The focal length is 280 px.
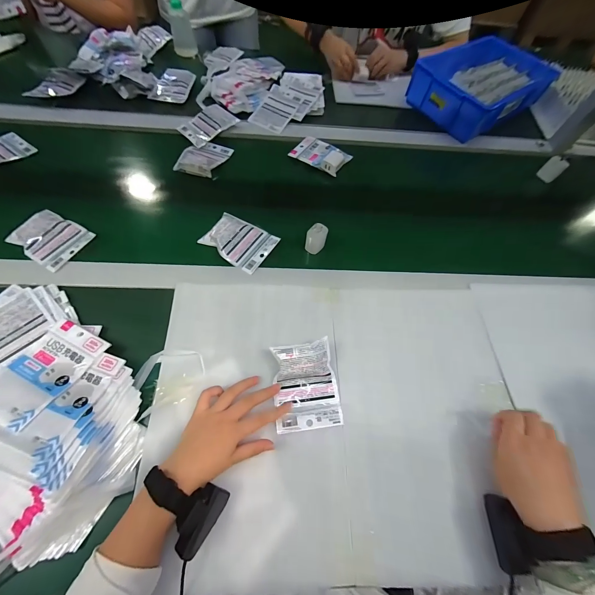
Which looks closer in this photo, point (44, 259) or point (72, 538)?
point (72, 538)

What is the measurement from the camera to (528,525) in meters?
0.306

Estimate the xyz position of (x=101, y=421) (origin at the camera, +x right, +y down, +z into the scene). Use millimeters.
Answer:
(-258, 164, 366)

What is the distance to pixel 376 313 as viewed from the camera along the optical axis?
494mm

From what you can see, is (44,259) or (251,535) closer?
(251,535)

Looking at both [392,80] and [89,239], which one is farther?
[392,80]

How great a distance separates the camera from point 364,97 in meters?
0.811

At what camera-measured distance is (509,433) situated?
35.1 cm

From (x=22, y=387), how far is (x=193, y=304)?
0.799 feet

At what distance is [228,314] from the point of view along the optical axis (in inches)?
19.08

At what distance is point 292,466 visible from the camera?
0.384 meters

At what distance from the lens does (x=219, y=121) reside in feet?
2.249

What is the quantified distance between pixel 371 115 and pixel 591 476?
926 mm

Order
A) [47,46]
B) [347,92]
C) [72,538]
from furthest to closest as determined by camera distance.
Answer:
[47,46] > [347,92] > [72,538]

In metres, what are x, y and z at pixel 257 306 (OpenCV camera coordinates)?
(-0.071, 0.016, 0.493)

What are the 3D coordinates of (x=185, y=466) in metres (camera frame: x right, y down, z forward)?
(-0.135, 0.204, 0.336)

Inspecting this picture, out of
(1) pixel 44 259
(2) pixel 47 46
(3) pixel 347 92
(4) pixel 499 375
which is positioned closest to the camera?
(4) pixel 499 375

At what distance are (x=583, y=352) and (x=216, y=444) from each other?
641 millimetres

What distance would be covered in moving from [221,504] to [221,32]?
1.512 meters

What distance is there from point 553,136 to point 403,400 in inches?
34.25

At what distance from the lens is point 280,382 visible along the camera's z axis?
1.399 ft

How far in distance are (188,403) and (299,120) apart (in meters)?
0.721

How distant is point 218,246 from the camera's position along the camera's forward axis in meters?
0.535
